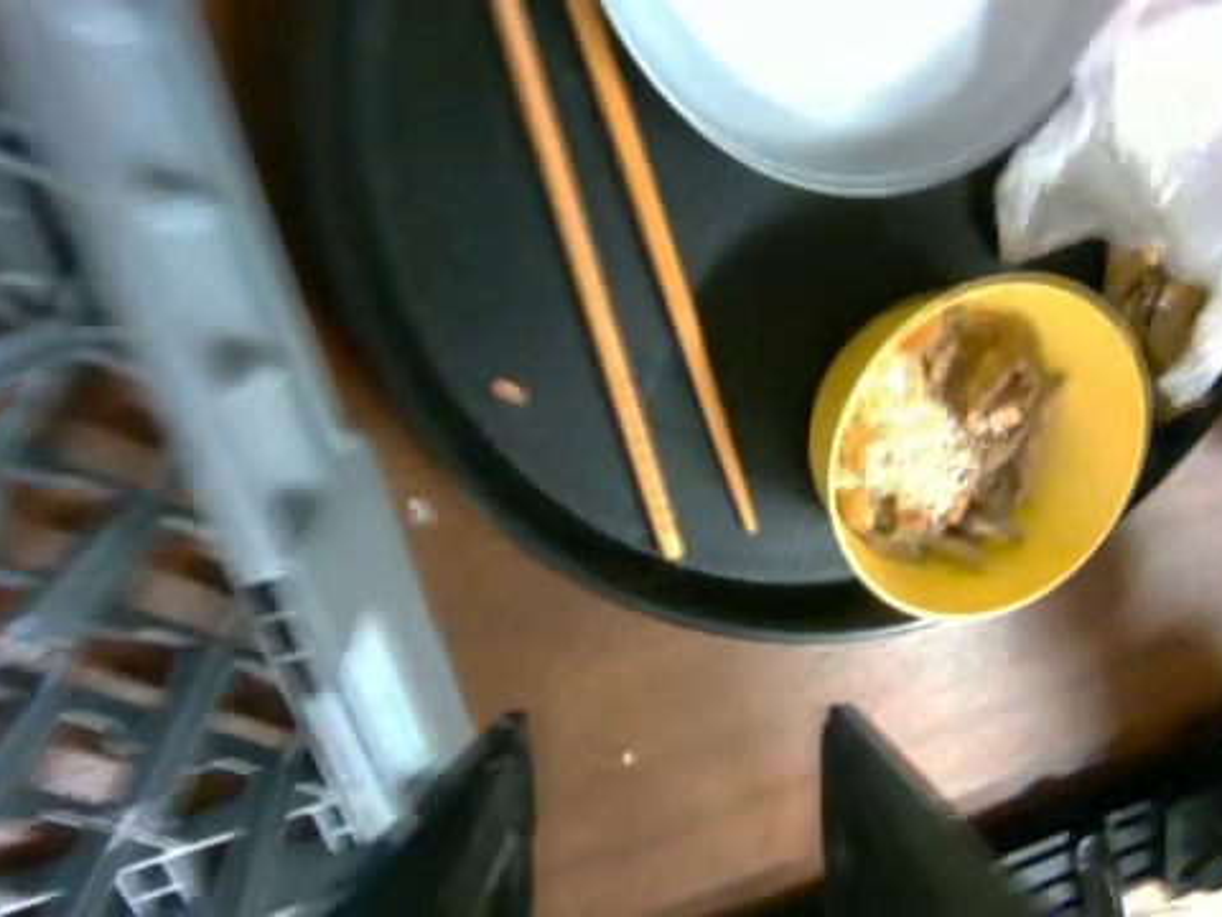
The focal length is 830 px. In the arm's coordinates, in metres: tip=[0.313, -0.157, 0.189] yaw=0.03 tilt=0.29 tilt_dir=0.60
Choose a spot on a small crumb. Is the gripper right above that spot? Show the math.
Small crumb: pixel (505, 385)
Where the gripper would land: (540, 388)
Error right in the picture ≈ -0.011 m
Error up in the picture ≈ 0.001 m
Picture right, in the arm's axes = (cos(yaw), sin(yaw)) = (cos(0.03), sin(0.03)) = (1.000, 0.030)
Picture up, in the arm's axes = (-sin(yaw), cos(yaw)) = (-0.030, 1.000)
Move = error right × picture right + error up × picture up = -0.011 × (1.000, 0.030) + 0.001 × (-0.030, 1.000) = (-0.011, 0.001) m
Goal = tip + move = (0.313, -0.157) + (-0.011, 0.001) = (0.302, -0.156) m
Distance to move = √((-0.011)² + 0.001²) = 0.011 m
Lined up (within 0.02 m)? 0.011 < 0.02, so yes
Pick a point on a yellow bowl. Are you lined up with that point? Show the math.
Yellow bowl: pixel (1093, 459)
Where the gripper would land: (540, 388)
Error right in the picture ≈ 0.195 m
Error up in the picture ≈ -0.027 m
Picture right, in the arm's axes = (cos(yaw), sin(yaw)) = (cos(0.03), sin(0.03)) = (1.000, 0.030)
Picture up, in the arm's axes = (-sin(yaw), cos(yaw)) = (-0.030, 1.000)
Move = error right × picture right + error up × picture up = 0.195 × (1.000, 0.030) + (-0.027) × (-0.030, 1.000) = (0.196, -0.021) m
Goal = tip + move = (0.313, -0.157) + (0.196, -0.021) = (0.509, -0.178) m
Distance to move = √(0.196² + (-0.021)²) = 0.197 m
Lined up (within 0.02 m)? 0.197 ≥ 0.02, so no
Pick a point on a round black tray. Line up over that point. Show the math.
Round black tray: pixel (441, 255)
Where the gripper would land: (540, 388)
Error right in the picture ≈ -0.029 m
Error up in the picture ≈ 0.044 m
Picture right, in the arm's axes = (cos(yaw), sin(yaw)) = (cos(0.03), sin(0.03)) = (1.000, 0.030)
Picture up, in the arm's axes = (-sin(yaw), cos(yaw)) = (-0.030, 1.000)
Move = error right × picture right + error up × picture up = -0.029 × (1.000, 0.030) + 0.044 × (-0.030, 1.000) = (-0.030, 0.043) m
Goal = tip + move = (0.313, -0.157) + (-0.030, 0.043) = (0.283, -0.114) m
Distance to move = √((-0.030)² + 0.043²) = 0.052 m
Lined up before the move (within 0.02 m)? 0.052 ≥ 0.02, so no
